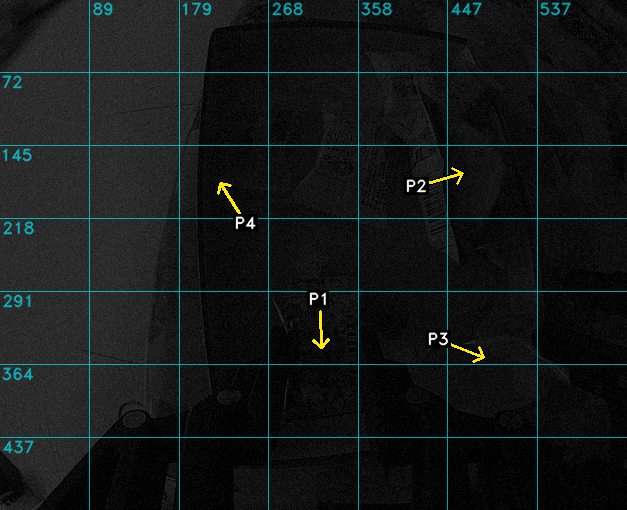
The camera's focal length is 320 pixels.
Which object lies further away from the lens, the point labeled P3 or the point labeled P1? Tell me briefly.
The point labeled P3, by depth.
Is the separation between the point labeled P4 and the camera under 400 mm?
Yes
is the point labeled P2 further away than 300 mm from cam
No
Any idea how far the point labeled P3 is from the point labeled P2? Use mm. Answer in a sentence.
That's roughly 128 mm.
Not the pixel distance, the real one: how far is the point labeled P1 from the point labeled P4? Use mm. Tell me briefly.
Approximately 119 mm.
